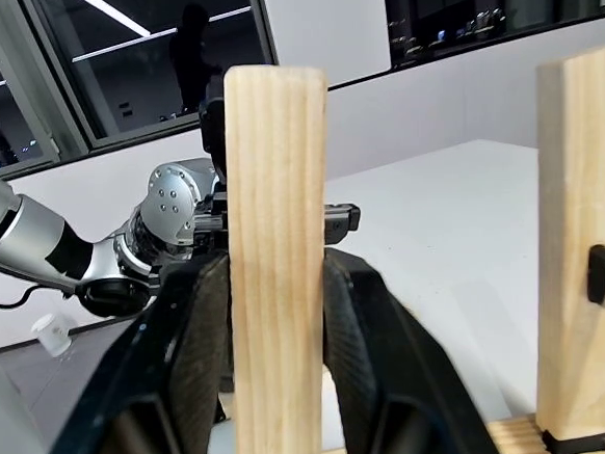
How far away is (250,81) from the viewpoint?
8.8cm

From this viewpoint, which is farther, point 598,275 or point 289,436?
point 598,275

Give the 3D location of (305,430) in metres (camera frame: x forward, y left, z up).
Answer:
(0.099, -0.001, -0.065)

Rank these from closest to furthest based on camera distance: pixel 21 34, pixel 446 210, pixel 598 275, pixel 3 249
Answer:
pixel 598 275 → pixel 3 249 → pixel 446 210 → pixel 21 34

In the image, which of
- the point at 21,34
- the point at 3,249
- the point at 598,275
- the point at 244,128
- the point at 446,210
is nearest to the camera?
the point at 244,128

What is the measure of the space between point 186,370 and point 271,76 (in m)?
0.076

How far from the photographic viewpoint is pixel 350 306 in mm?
67

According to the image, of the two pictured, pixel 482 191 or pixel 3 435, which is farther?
pixel 482 191

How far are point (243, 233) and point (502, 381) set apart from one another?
0.909 feet

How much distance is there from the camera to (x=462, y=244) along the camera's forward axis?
0.452 meters

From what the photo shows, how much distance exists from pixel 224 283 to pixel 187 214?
170mm

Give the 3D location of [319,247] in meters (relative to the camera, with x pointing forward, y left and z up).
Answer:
(0.090, -0.005, -0.006)

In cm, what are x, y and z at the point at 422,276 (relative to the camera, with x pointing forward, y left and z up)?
(40.7, -15.2, -6.4)

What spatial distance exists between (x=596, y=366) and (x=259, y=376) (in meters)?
0.184

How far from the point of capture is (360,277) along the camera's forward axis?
0.073 m

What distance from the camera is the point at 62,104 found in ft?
4.500

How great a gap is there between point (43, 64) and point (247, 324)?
1794mm

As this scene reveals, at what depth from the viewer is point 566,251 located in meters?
0.160

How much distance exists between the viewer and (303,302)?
0.091 metres

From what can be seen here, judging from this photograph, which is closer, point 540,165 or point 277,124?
point 277,124

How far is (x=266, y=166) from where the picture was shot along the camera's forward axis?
8.9 centimetres

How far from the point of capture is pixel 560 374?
17.6 centimetres

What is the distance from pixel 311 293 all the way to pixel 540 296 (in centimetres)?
16.3
